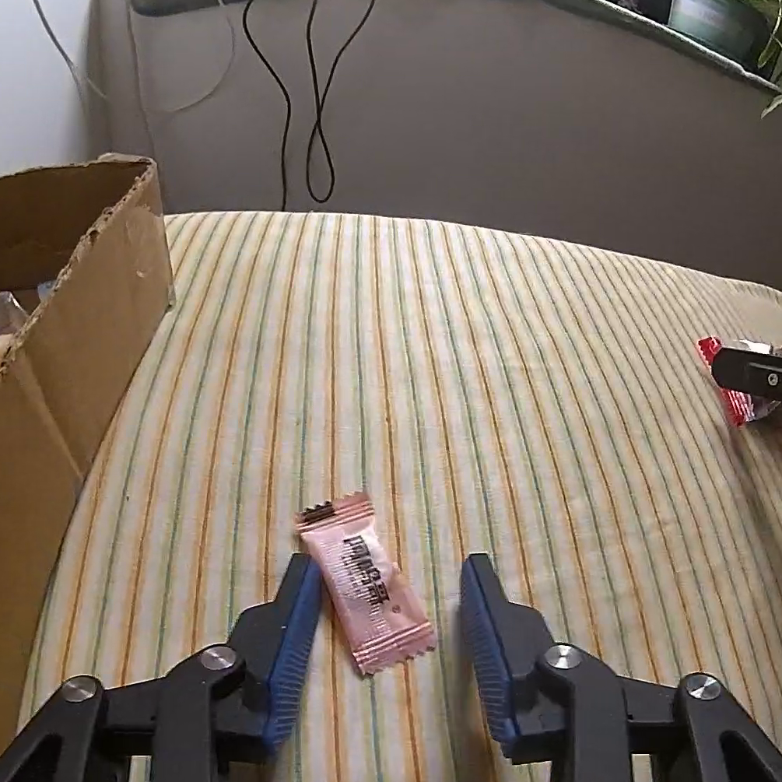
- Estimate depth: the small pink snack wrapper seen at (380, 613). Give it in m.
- It's 0.121 metres away.
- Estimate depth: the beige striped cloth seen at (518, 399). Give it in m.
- It's 0.177 metres away.
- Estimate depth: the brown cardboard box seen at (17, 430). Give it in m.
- It's 0.087 metres away.
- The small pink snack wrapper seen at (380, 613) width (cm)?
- Maybe 2.0 centimetres.
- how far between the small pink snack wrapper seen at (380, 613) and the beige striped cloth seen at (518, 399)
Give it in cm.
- My estimate is 9.8 centimetres.
